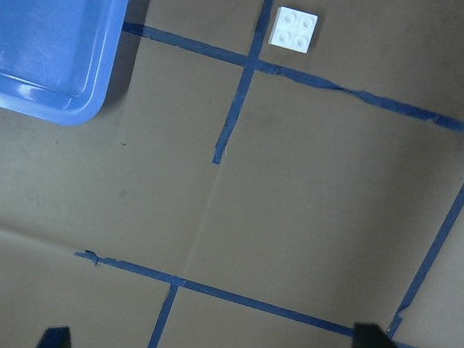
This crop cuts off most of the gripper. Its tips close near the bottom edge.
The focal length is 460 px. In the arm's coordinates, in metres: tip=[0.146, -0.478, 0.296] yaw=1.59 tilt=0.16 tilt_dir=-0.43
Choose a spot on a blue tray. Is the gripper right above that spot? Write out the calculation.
Blue tray: pixel (4, 19)
Going straight down, the gripper lands at: (209, 155)
Offset right in the image: about -0.189 m
Offset up in the image: about 0.132 m
Image right, in the arm's axes = (cos(yaw), sin(yaw)) = (cos(1.59), sin(1.59)) = (-0.019, 1.000)
Image up, in the arm's axes = (-sin(yaw), cos(yaw)) = (-1.000, -0.019)
Move = offset right * image right + offset up * image up = -0.189 * (-0.019, 1.000) + 0.132 * (-1.000, -0.019) = (-0.128, -0.192) m
New position = tip + move = (0.146, -0.478) + (-0.128, -0.192) = (0.018, -0.670) m
Distance to move = sqrt((-0.128)^2 + (-0.192)^2) = 0.231 m
Lined up (within 0.02 m)? 0.231 >= 0.02, so no
